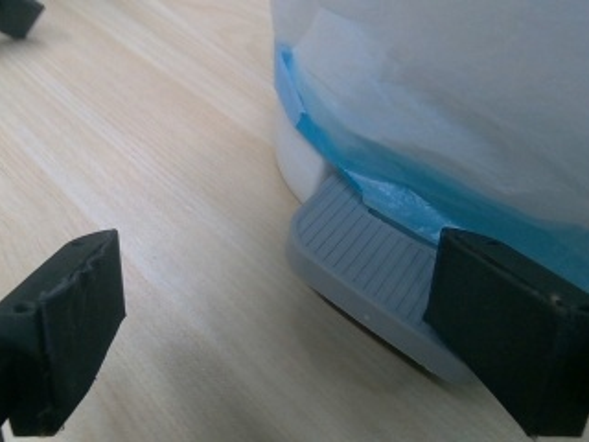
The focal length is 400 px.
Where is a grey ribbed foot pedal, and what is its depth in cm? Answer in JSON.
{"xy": [358, 258], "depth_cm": 9.8}
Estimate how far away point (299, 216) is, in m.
0.104
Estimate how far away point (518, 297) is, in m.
0.068
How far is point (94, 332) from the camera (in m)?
0.074
